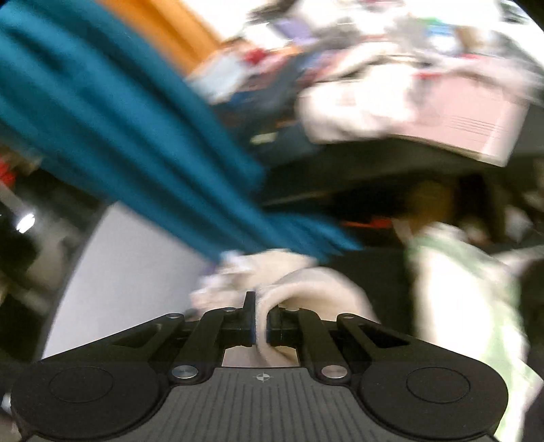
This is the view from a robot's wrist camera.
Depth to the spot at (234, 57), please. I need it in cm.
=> 55.1
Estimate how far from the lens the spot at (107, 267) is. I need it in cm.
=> 129.3
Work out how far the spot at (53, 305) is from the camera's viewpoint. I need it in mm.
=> 1143
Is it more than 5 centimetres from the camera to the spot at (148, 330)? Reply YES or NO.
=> YES
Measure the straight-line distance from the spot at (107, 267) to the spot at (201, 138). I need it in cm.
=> 117.8
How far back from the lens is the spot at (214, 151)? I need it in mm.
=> 519
